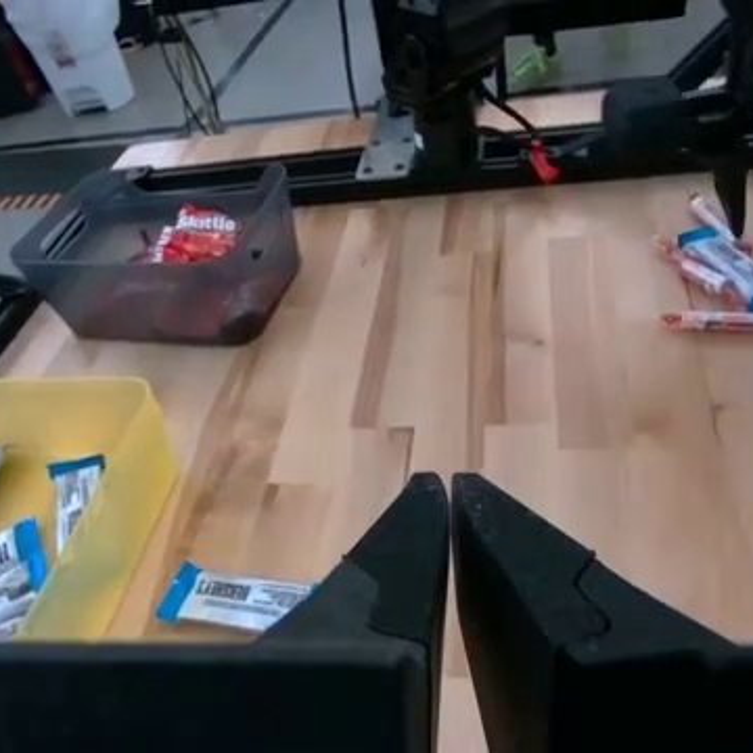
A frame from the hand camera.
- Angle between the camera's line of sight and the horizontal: 44°
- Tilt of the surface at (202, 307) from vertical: 1°
